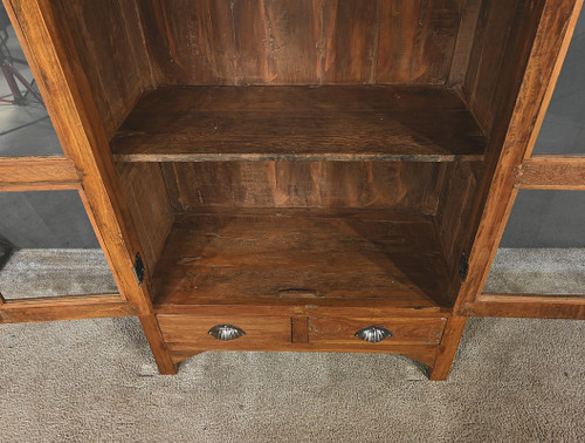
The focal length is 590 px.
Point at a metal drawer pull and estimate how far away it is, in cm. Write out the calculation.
Pixel: (373, 334)
Edge pixels: (356, 334), (391, 333)
Apparent span = √((391 − 356)² + (334 − 333)²) = 35 px
Real span ≈ 9.8 cm
Depth = focal length × real span ÷ apparent span = 590 × 9.8 ÷ 35 = 165.2 cm
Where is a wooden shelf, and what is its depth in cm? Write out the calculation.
Pixel: (301, 124)
Edge pixels: (115, 135), (476, 124)
Apparent span = √((476 − 115)² + (135 − 124)²) = 361 px
Real span ≈ 89.5 cm
Depth = focal length × real span ÷ apparent span = 590 × 89.5 ÷ 361 = 146.3 cm
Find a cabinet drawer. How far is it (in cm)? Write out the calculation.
Pixel: (391, 325)
Edge pixels: (309, 331), (442, 331)
Apparent span = 442 − 309 = 133 px
Real span ≈ 37.0 cm
Depth = focal length × real span ÷ apparent span = 590 × 37.0 ÷ 133 = 164.1 cm
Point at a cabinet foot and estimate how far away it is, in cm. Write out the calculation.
Pixel: (447, 348)
Edge pixels: (435, 380), (460, 317)
Apparent span = √((460 − 435)² + (380 − 317)²) = 68 px
Real span ≈ 19.1 cm
Depth = focal length × real span ÷ apparent span = 590 × 19.1 ÷ 68 = 165.7 cm
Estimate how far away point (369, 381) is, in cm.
175.6
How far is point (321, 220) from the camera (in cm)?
182.8
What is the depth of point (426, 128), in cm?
142.5
